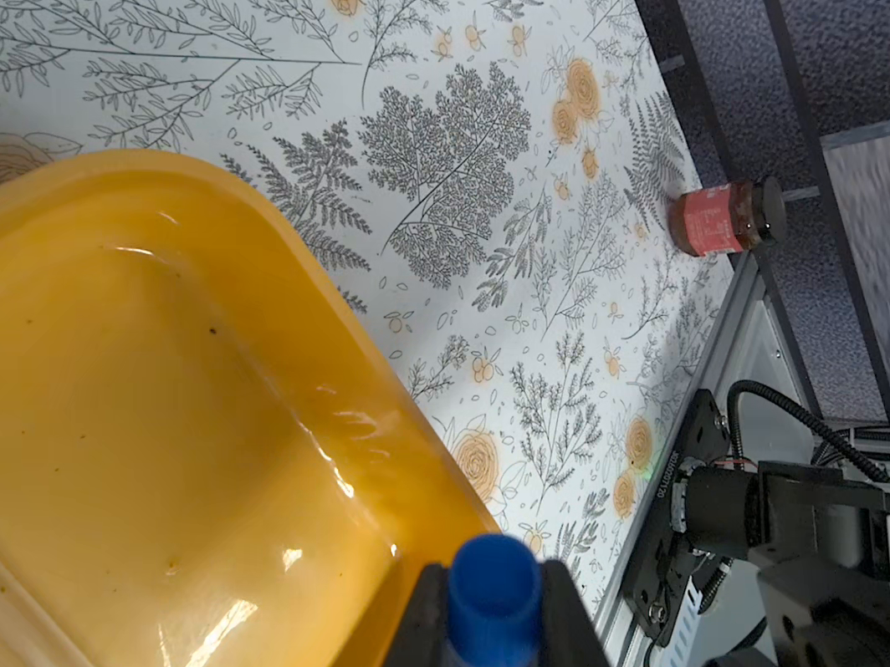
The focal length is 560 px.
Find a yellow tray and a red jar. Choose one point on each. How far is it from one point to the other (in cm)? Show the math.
Yellow tray: at (100, 358), depth ≈ 19.7 cm
Red jar: at (724, 218), depth ≈ 47.7 cm
Offset across the image ≈ 34.3 cm
Depth offset = 47.7 − 19.7 = 28.0 cm
Straight-line distance = √(offset across the image² + depth offset²) = √(34.3² + 28.0²) = 44.3 cm
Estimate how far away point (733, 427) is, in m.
0.542
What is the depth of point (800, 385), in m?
0.723
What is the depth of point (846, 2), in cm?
48.6
